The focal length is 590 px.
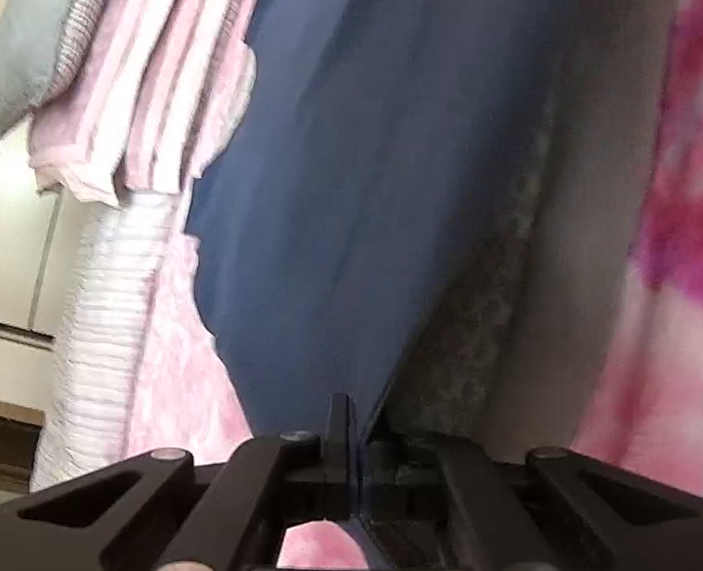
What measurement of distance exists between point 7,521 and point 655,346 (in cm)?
13.2

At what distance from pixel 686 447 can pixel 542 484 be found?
51mm

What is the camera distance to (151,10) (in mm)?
788

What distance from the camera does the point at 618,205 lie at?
143 millimetres

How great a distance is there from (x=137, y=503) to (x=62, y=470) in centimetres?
93.9

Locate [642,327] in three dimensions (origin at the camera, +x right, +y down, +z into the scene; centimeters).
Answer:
(6.9, 1.0, 12.9)

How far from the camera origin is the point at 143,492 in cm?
7.8

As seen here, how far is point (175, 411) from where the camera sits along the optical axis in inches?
22.57

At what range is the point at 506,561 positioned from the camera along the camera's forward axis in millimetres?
63

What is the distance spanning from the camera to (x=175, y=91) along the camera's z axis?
0.827m

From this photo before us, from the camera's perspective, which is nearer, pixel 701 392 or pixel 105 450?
pixel 701 392

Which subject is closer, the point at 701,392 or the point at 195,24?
the point at 701,392

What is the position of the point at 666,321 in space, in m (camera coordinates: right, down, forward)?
(0.072, 0.008, 0.123)

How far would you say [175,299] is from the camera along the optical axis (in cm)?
70.3

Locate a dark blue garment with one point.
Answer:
(371, 92)

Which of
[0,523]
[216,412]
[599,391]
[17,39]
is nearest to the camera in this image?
[0,523]

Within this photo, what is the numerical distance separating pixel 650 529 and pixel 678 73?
11.8cm

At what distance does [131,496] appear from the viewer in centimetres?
7.7
